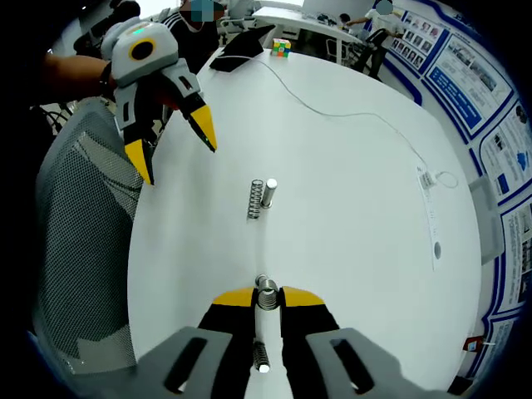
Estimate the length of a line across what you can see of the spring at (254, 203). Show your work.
Real size: about 5.5 cm
Endpoints: (252, 219), (257, 180)
Apparent size = sqrt((257 - 252)^2 + (219 - 180)^2) = 39 px
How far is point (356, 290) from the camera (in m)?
0.208
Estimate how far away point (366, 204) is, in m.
0.259
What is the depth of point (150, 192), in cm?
21.8
